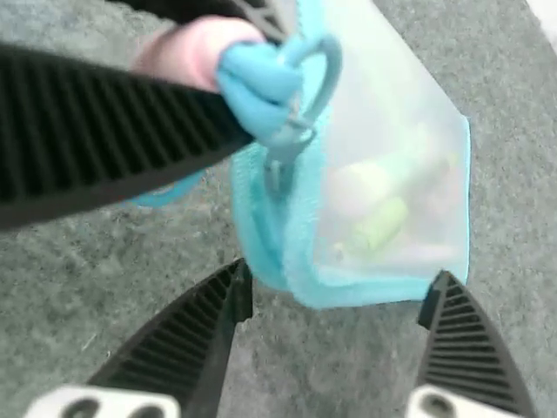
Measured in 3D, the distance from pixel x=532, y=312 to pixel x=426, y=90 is 18 centimetres.
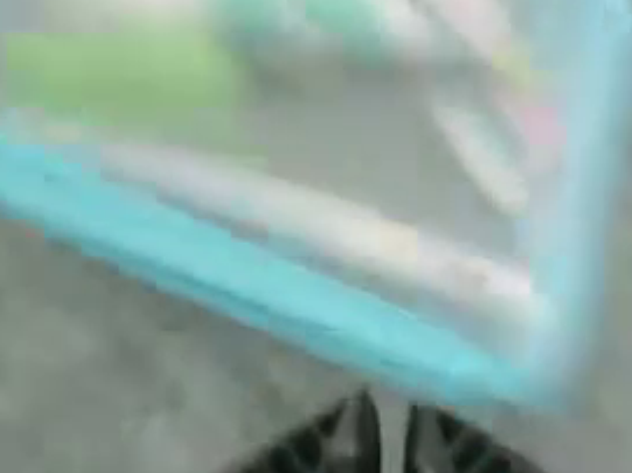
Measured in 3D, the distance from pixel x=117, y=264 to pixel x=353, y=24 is 9 centimetres.
